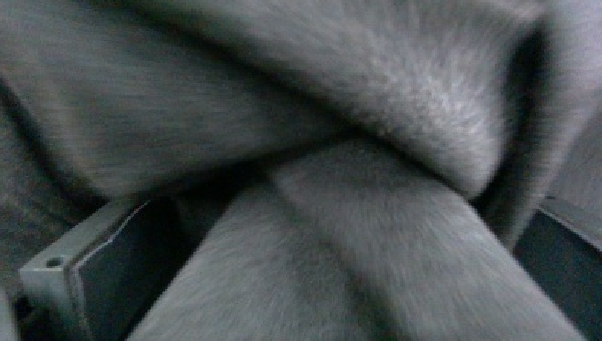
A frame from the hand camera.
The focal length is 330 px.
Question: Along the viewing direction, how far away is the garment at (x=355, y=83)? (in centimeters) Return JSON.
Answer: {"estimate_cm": 6.8}

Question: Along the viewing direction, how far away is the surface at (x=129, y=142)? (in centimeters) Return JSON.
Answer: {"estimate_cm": 7.8}

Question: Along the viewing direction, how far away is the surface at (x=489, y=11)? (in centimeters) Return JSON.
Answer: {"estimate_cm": 6.9}

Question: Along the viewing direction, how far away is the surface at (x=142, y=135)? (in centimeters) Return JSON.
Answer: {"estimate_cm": 7.7}

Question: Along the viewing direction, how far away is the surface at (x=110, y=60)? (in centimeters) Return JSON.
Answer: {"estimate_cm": 7.1}

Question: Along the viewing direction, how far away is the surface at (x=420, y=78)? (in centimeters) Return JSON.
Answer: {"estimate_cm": 7.0}

